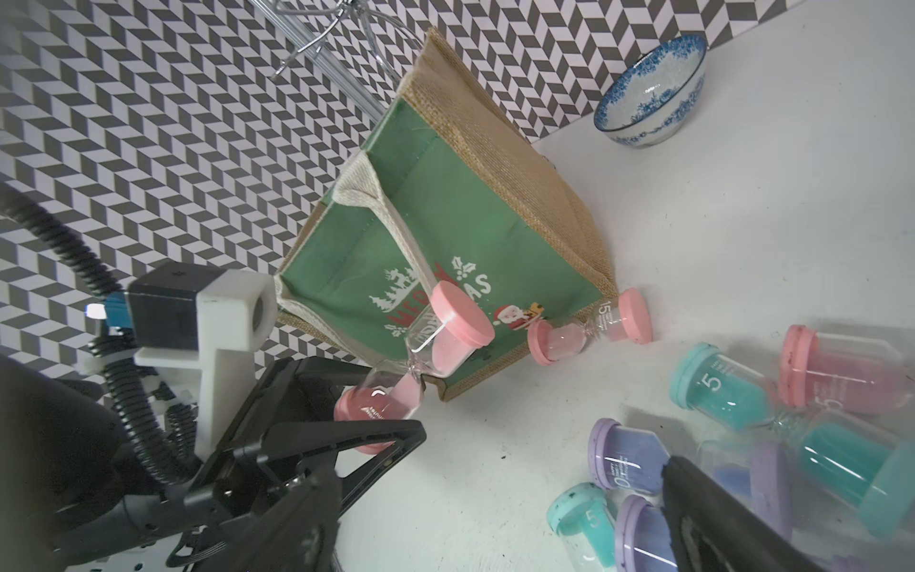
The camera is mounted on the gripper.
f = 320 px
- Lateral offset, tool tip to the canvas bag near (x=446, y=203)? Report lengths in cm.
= 2.7 left
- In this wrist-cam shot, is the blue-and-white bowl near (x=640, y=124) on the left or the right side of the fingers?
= right
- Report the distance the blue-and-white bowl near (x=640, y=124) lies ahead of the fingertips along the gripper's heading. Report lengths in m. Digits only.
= 0.336
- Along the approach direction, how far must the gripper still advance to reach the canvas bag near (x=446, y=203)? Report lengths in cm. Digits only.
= 17.7
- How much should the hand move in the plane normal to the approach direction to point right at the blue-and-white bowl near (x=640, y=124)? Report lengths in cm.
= 17.4 right; 9.2 up
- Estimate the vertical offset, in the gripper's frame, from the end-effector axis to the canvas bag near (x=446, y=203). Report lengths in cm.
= 4.1 up
